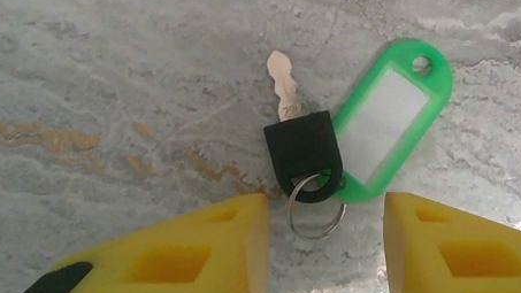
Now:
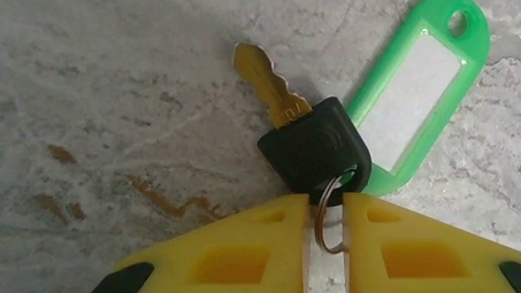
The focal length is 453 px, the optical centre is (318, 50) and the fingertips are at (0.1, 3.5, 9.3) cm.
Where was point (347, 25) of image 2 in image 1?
[333, 38]
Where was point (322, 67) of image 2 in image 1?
[317, 69]
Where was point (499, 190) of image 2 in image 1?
[508, 184]
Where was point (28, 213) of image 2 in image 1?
[121, 168]
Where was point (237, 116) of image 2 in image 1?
[255, 106]
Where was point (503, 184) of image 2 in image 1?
[510, 178]
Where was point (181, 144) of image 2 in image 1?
[217, 125]
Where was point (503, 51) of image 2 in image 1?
[481, 53]
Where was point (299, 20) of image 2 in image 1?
[295, 35]
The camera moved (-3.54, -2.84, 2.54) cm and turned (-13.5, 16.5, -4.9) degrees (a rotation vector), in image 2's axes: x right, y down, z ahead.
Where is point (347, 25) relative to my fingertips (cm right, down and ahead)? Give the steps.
Match in image 1: (333, 38)
Lens distortion: small
With the camera's turn undone = (333, 38) rotated by (13.5, -16.5, 4.9) degrees = (204, -79)
Disparity in x = 204 - 347 = -143 px
Pixels from centre = 204 - 318 = -114 px
Depth = (focal length · move right - pixels from centre · move ahead) / disparity = (453 · (-3.54) - (-114) · 2.54) / (-143) = (-1603.62 - (-289.56)) / (-143) = -1314.06 / (-143) = 9.2 cm
Right of the camera = (x - centre x) · depth / focal length = (347 - 318) · 9.2 / 453 = 0.6 cm
Down from the camera = (y - centre y) · depth / focal length = (25 - 50) · 9.2 / 453 = -0.5 cm
From the fingertips = (right, down, depth) - fingertips = (0.6, -0.5, 9.2) - (0.1, 3.5, 9.3) = (0.5, -4.0, -0.1) cm
Between the fingers? no
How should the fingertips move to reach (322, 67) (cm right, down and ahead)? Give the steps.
Match in image 1: (317, 69)
Lens distortion: small
With the camera's turn undone = (317, 69) rotated by (13.5, -16.5, 4.9) degrees = (184, -47)
Disparity in x = 184 - 322 = -138 px
Pixels from centre = 184 - 318 = -134 px
Depth = (focal length · move right - pixels from centre · move ahead) / disparity = (453 · (-3.54) - (-134) · 2.54) / (-138) = (-1603.62 - (-340.36)) / (-138) = -1263.26 / (-138) = 9.2 cm
Right of the camera = (x - centre x) · depth / focal length = (322 - 318) · 9.2 / 453 = 0.1 cm
Down from the camera = (y - centre y) · depth / focal length = (67 - 50) · 9.2 / 453 = 0.3 cm
From the fingertips = (right, down, depth) - fingertips = (0.1, 0.3, 9.2) - (0.1, 3.5, 9.3) = (0.0, -3.2, -0.1) cm
Between the fingers? no
